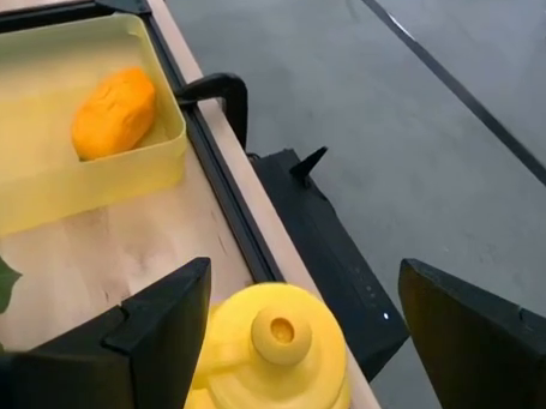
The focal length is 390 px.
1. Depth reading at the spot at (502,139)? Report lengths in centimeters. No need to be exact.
168 cm
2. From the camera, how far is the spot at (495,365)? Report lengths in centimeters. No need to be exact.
7 cm
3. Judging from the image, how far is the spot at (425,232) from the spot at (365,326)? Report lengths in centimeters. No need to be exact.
82 cm
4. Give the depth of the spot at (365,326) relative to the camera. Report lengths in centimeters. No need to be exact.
67 cm
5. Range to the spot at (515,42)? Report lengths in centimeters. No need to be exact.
210 cm
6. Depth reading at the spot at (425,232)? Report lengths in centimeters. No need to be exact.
139 cm
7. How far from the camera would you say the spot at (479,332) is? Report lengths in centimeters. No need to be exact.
7 cm
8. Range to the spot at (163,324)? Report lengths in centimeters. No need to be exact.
7 cm
